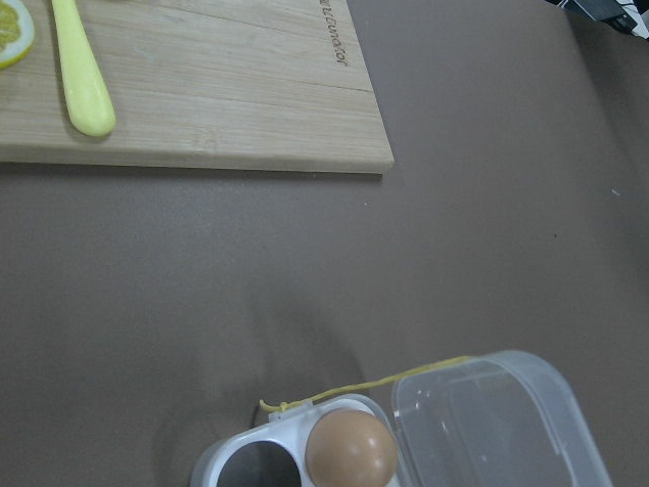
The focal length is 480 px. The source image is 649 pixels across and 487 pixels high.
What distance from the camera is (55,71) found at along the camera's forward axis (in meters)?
0.26

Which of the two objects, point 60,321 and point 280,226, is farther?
point 280,226

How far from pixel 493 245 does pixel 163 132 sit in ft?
0.90

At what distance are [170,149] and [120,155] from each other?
0.03 m

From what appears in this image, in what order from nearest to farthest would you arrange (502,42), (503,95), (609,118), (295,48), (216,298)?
(216,298) < (295,48) < (503,95) < (502,42) < (609,118)

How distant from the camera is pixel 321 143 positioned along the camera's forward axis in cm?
32.9

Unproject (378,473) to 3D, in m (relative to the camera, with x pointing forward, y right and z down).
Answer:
(0.213, 0.024, 0.103)

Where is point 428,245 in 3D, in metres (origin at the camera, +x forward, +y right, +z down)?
(0.364, 0.080, 0.001)

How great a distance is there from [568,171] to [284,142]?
0.34m

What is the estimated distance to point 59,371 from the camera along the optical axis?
0.725 feet

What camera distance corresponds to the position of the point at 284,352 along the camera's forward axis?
0.28 metres

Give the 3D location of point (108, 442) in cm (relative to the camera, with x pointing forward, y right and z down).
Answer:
(22.0, -10.0, 9.2)

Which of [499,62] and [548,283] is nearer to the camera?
[548,283]

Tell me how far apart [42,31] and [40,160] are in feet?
0.25

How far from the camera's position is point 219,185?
298 millimetres

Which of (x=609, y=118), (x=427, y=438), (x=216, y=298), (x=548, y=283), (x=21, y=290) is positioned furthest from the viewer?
(x=609, y=118)

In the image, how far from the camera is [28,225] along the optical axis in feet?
0.78

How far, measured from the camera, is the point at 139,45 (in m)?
0.29

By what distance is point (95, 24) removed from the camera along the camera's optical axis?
28.0 centimetres

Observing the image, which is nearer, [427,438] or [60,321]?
[60,321]

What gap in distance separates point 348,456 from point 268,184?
176mm

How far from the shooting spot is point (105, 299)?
0.795 ft

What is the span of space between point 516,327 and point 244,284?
0.22 meters
